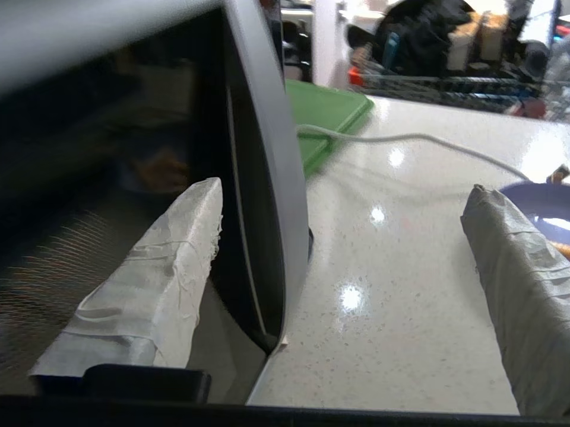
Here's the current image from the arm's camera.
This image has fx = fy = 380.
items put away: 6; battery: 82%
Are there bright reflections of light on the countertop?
Yes, there are several.
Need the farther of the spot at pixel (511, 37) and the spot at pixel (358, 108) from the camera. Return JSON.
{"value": "spot at pixel (511, 37)"}
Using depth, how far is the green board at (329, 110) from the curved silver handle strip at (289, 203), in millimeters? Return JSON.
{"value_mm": 487}
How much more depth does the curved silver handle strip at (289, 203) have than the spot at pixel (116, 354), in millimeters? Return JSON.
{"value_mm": 118}
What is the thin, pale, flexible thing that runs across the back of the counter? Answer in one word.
Cable
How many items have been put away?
6 items have been put away.
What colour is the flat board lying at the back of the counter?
The flat board is green.
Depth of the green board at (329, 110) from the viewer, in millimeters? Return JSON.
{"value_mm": 640}
